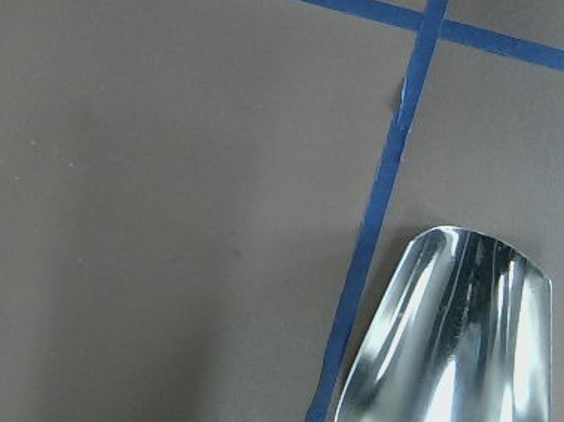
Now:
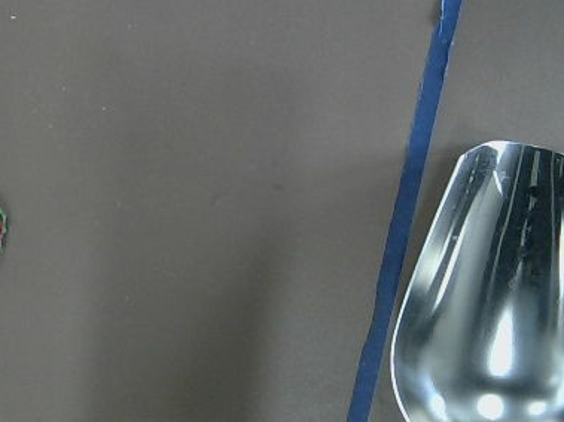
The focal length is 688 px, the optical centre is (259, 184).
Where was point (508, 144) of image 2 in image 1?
[455, 230]
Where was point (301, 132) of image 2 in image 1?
[262, 203]
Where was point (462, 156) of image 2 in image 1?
[413, 238]
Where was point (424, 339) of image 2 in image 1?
[366, 409]
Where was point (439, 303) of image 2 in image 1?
[382, 375]
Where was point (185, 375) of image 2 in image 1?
out of view
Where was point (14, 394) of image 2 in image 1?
out of view
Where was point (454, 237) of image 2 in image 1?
[400, 313]
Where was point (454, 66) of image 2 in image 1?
[410, 151]
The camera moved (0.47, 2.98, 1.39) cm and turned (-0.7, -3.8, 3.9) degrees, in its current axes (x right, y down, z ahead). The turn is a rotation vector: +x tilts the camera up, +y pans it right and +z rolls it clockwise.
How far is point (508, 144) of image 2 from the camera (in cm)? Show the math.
Same point in image 1: (455, 230)
Lens distortion: small
Corrected for the turn = (455, 230) rotated by (0.7, 3.8, -3.9) degrees = (508, 207)
Parallax in y = 207 - 144 = 63 px
Pixels from centre = 207 - 184 = 23 px
Depth = (focal length * move down - pixels from centre * move ahead) / parallax = (688 * 2.98 - 23 * 1.39) / 63 = (2050.24 - 31.97) / 63 = 2018.27 / 63 = 32.0 cm
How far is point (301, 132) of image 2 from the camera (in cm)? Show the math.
Same point in image 1: (262, 203)
Lens distortion: small
Corrected for the turn = (262, 203) rotated by (0.7, 3.8, -3.9) degrees = (309, 193)
Parallax in y = 193 - 132 = 61 px
Pixels from centre = 193 - 184 = 9 px
Depth = (focal length * move down - pixels from centre * move ahead) / parallax = (688 * 2.98 - 9 * 1.39) / 61 = (2050.24 - 12.51) / 61 = 2037.73 / 61 = 33.4 cm
